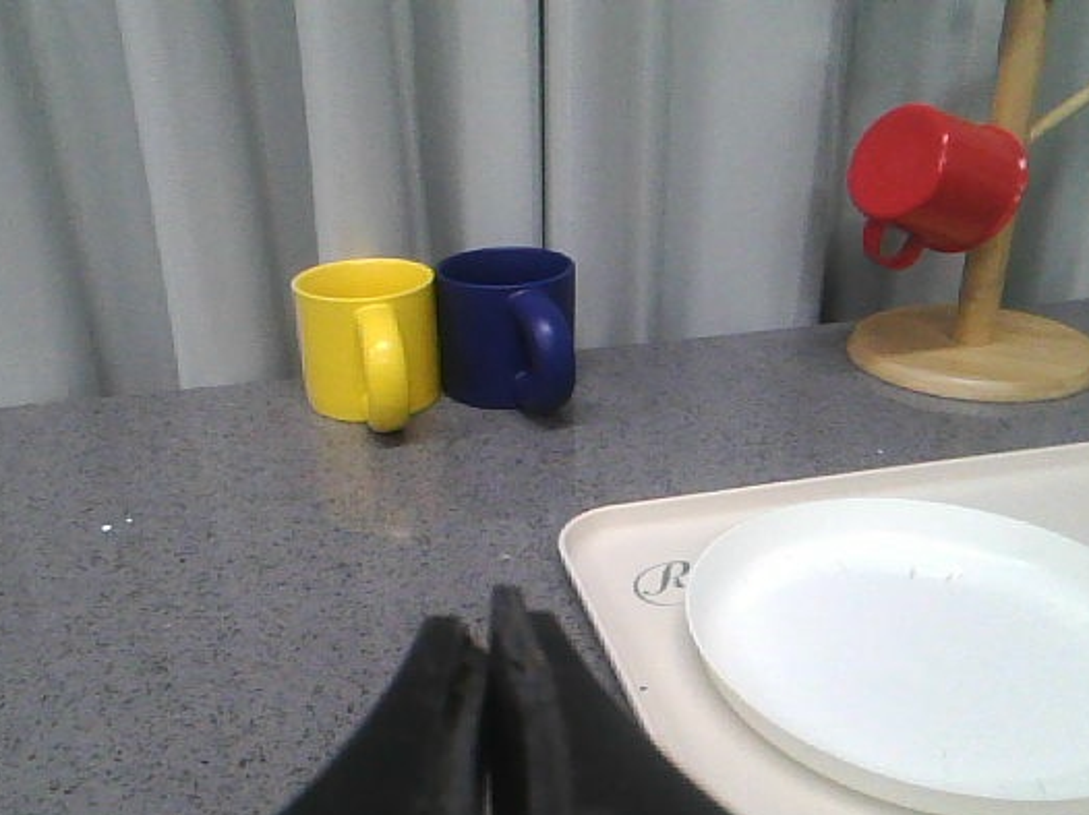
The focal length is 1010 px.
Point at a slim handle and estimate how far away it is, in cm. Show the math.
Location: (379, 329)
Edges: (377, 304), (391, 431)
Size in pixels = √((391 − 377)² + (431 − 304)²) = 128 px
Actual size ≈ 7.5 cm
Depth = focal length × actual size / size in pixels = 1010 × 7.5 / 128 = 59.2 cm
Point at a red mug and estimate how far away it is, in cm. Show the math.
Location: (945, 176)
Edges: (920, 103), (958, 252)
Size in pixels = √((958 − 920)² + (252 − 103)²) = 154 px
Actual size ≈ 8.8 cm
Depth = focal length × actual size / size in pixels = 1010 × 8.8 / 154 = 57.7 cm
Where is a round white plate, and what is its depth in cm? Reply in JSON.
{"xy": [940, 656], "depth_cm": 39.8}
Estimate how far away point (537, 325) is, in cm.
58.2
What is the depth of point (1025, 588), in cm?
43.0
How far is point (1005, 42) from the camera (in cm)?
58.8
